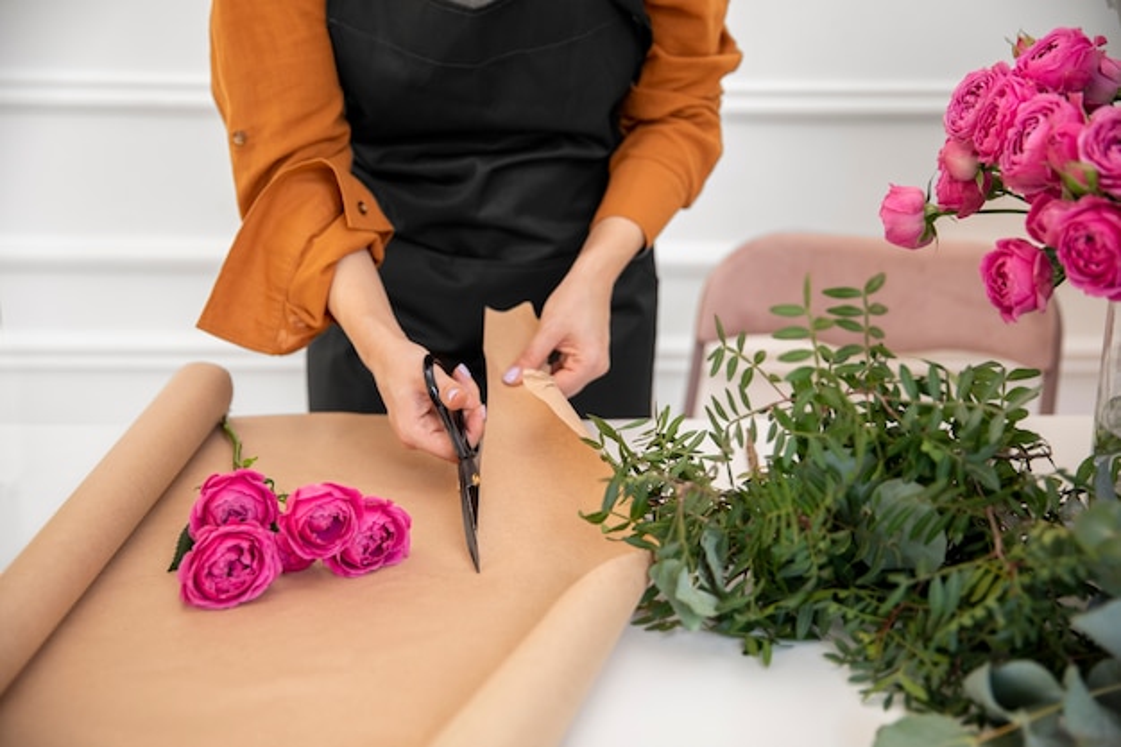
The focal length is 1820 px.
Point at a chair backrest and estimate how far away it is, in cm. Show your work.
Location: (907, 294)
Opposite edges: (706, 280), (1061, 323)
Span in the image = sqrt((1061 - 706)**2 + (323 - 280)**2) = 358 px
Physical span ~ 44.2 cm
Distance = focal length * physical span / span in the image = 1820 * 44.2 / 358 = 224.7 cm
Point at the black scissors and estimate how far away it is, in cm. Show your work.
Location: (462, 461)
Opposite edges: (430, 353), (479, 570)
Span in the image = sqrt((479 - 430)**2 + (570 - 353)**2) = 222 px
Physical span ~ 17.9 cm
Distance = focal length * physical span / span in the image = 1820 * 17.9 / 222 = 146.7 cm
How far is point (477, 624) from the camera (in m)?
1.292
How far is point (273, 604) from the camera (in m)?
1.327
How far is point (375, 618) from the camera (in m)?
1.302
